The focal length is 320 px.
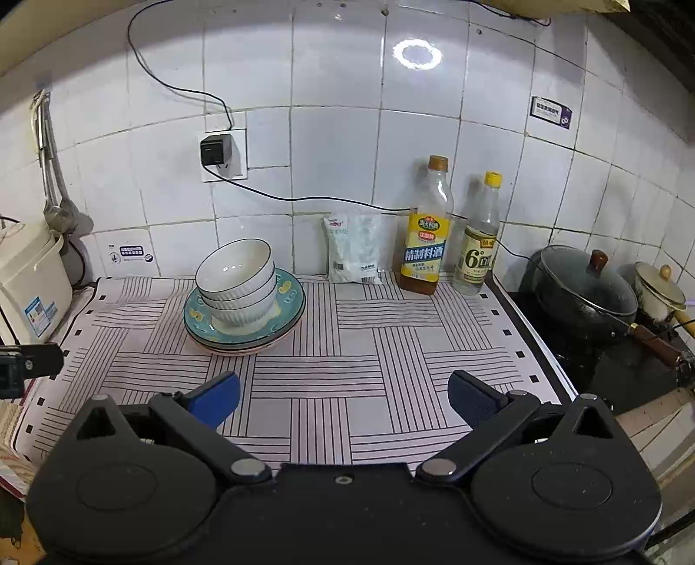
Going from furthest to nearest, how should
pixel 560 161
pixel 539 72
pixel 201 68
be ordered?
pixel 560 161
pixel 539 72
pixel 201 68

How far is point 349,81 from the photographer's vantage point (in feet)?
1.456

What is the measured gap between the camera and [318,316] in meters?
0.540

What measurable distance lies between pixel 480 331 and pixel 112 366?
0.613 m

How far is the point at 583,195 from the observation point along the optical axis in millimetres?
605

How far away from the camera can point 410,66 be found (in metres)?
0.432

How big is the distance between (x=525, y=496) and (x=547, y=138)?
28.38 inches

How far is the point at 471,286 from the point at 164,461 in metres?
0.625

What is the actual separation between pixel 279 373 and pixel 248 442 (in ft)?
0.382

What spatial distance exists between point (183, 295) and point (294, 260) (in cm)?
22.9

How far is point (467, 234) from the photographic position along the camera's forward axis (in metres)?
0.563

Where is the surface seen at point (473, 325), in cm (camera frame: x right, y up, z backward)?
(22.6, -4.8, -53.9)

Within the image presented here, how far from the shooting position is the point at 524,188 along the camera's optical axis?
1.926 feet

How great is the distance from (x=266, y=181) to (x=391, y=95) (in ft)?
0.869

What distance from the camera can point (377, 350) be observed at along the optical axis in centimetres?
48.0

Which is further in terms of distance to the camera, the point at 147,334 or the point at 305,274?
the point at 305,274

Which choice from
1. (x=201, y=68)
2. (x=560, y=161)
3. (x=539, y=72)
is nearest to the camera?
(x=201, y=68)

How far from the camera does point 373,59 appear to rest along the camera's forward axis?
0.422 m

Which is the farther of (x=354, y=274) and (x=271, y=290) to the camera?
(x=354, y=274)

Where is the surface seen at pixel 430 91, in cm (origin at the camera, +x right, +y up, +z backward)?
(14.6, 35.5, -46.2)

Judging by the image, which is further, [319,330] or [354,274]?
[354,274]

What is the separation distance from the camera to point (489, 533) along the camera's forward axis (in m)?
0.038

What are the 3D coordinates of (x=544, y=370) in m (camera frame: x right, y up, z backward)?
(0.327, -0.119, -0.451)
